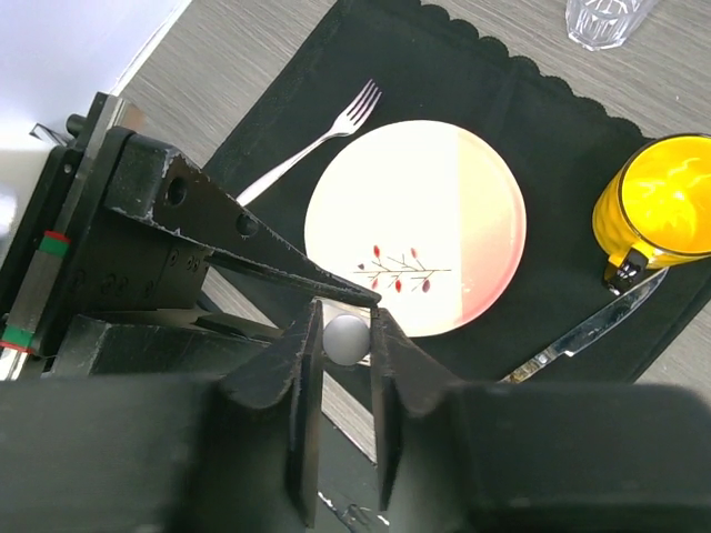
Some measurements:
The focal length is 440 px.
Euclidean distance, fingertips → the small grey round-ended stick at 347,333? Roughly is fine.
Measured from the fingertips, the small grey round-ended stick at 347,333 is 2cm away.
